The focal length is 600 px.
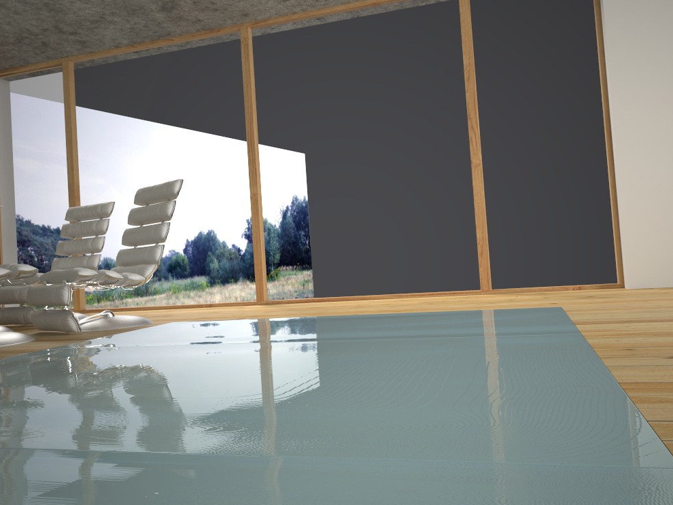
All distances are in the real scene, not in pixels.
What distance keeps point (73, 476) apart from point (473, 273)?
3958mm

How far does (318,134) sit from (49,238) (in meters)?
17.8

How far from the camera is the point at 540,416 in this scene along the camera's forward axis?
1189 millimetres

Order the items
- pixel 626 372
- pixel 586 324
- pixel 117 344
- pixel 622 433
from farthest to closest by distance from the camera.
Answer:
pixel 117 344 > pixel 586 324 > pixel 626 372 > pixel 622 433

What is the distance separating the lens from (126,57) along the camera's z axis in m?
5.58

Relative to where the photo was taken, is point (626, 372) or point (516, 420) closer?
point (516, 420)

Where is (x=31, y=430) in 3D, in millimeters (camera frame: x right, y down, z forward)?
(-676, 395, 1351)

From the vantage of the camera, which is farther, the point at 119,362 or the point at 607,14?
the point at 607,14

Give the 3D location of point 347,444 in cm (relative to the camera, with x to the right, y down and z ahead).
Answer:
(2, 34, 109)

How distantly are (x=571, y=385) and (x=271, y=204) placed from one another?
3.96 metres

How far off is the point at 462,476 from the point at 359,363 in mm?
1042

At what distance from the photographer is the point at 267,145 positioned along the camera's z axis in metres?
5.17

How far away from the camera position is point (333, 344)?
240 cm

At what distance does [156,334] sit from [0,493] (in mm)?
2378

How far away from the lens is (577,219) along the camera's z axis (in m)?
4.45

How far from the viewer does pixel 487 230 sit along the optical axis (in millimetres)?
4643

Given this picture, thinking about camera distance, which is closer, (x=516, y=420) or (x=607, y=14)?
(x=516, y=420)

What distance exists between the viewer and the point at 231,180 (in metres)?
5.27

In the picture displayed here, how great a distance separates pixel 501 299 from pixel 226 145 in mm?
2711

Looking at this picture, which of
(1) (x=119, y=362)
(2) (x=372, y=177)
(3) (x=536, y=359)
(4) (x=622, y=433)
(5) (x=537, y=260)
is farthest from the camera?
(2) (x=372, y=177)

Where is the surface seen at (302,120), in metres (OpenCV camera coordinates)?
(-0.28, -1.12, 5.07)

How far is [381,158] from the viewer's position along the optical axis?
16.0 ft

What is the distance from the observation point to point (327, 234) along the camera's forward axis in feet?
16.5
